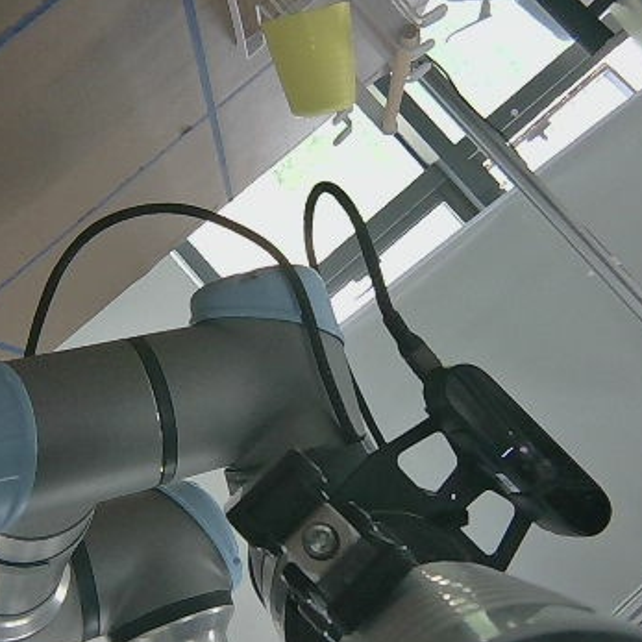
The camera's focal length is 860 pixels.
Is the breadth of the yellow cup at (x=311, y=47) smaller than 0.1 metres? Yes
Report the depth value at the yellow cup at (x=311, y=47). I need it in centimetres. 69.5
